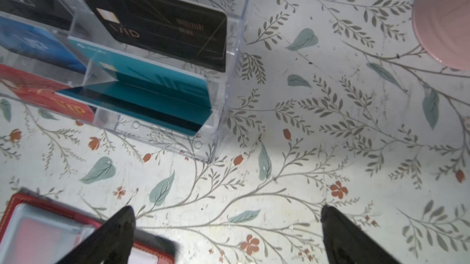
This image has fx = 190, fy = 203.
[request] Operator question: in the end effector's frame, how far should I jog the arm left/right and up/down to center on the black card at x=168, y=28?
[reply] left by 3.3 cm; up by 7.7 cm
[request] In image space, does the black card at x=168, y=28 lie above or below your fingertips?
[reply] above
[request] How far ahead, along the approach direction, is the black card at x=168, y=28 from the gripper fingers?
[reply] 5.4 cm
